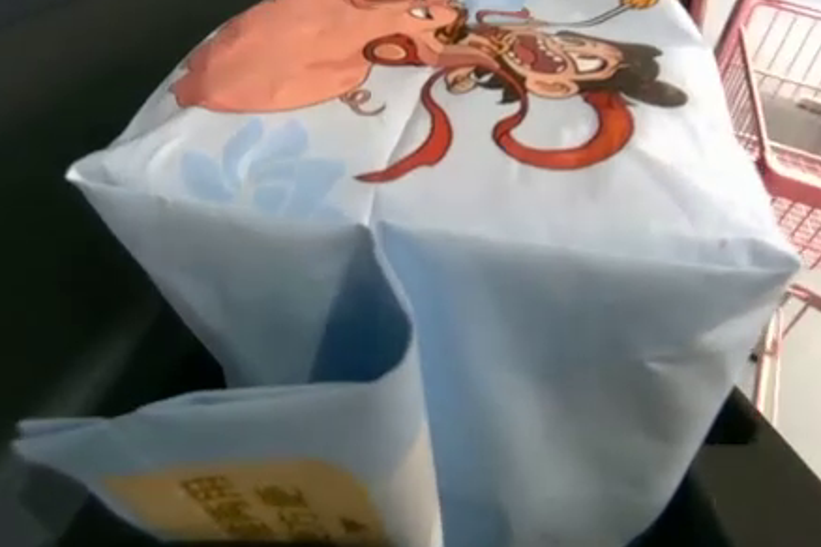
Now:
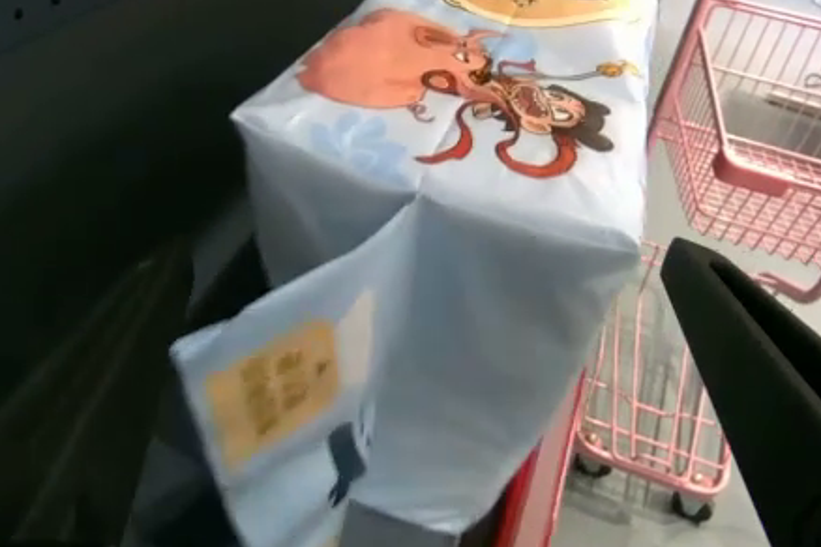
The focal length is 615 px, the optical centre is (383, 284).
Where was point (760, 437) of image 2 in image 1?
on the gripper
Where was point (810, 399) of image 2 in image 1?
on the gripper
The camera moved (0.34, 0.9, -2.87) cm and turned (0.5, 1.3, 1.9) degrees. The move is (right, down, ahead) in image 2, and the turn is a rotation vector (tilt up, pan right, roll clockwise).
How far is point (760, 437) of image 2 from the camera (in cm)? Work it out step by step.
In image 1: it moves with the camera, so can't triangulate
Depth by eye ≈ 9.2 cm
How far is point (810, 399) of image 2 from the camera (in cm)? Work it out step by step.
In image 1: it moves with the camera, so can't triangulate
Depth by eye ≈ 8.2 cm
